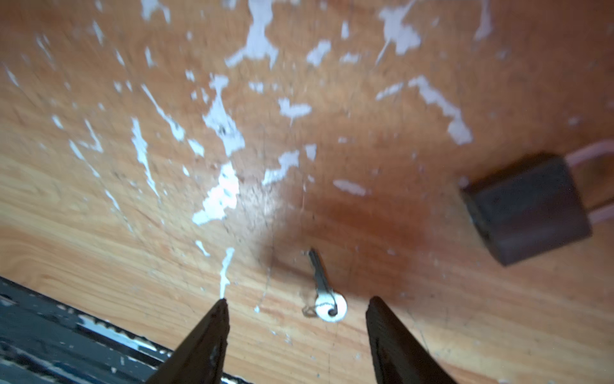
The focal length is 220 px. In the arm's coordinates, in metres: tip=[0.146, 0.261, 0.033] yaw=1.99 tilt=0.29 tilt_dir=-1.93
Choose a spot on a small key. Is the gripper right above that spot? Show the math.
Small key: pixel (324, 292)
Where the gripper would land: (305, 278)
Gap right in the picture ≈ 0.010 m
Gap up in the picture ≈ -0.007 m
Picture right, in the arm's axes = (cos(yaw), sin(yaw)) = (cos(1.99), sin(1.99)) = (-0.407, 0.913)
Picture up, in the arm's axes = (-sin(yaw), cos(yaw)) = (-0.913, -0.407)
Move = gap right × picture right + gap up × picture up = 0.010 × (-0.407, 0.913) + (-0.007) × (-0.913, -0.407) = (0.002, 0.012) m
New position = tip + move = (0.146, 0.261) + (0.002, 0.012) = (0.148, 0.273) m
Length of the move = √(0.002² + 0.012²) = 0.012 m
Lined up (within 0.02 m)? 0.012 < 0.02, so yes
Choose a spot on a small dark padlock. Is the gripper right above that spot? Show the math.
Small dark padlock: pixel (528, 210)
Where the gripper would land: (305, 278)
Gap right in the picture ≈ 0.081 m
Gap up in the picture ≈ 0.045 m
Picture right, in the arm's axes = (cos(yaw), sin(yaw)) = (cos(1.99), sin(1.99)) = (-0.407, 0.913)
Picture up, in the arm's axes = (-sin(yaw), cos(yaw)) = (-0.913, -0.407)
Move = gap right × picture right + gap up × picture up = 0.081 × (-0.407, 0.913) + 0.045 × (-0.913, -0.407) = (-0.074, 0.056) m
New position = tip + move = (0.146, 0.261) + (-0.074, 0.056) = (0.072, 0.317) m
Length of the move = √((-0.074)² + 0.056²) = 0.093 m
Lined up (within 0.02 m)? 0.093 ≥ 0.02, so no
